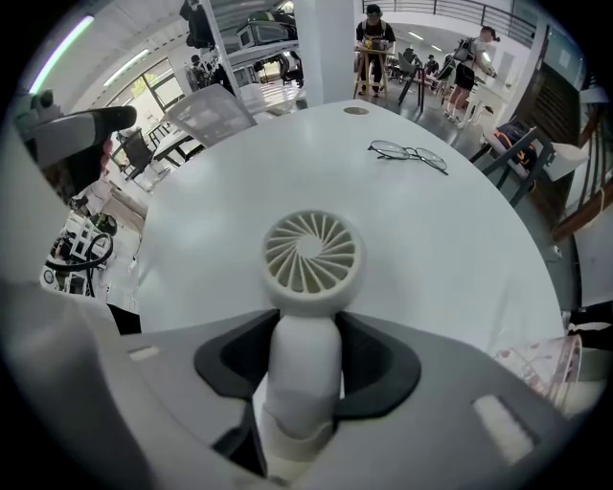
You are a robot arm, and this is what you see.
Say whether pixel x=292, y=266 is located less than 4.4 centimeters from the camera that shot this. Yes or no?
No

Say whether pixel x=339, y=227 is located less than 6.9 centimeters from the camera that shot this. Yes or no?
No

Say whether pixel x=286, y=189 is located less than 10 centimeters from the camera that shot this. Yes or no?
No

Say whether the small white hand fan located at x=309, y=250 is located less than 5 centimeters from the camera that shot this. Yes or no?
No

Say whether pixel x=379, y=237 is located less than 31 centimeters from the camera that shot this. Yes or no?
Yes

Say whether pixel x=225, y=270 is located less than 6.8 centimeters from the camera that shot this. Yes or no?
No

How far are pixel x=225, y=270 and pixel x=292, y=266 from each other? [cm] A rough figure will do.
Best guess: 9 centimeters.

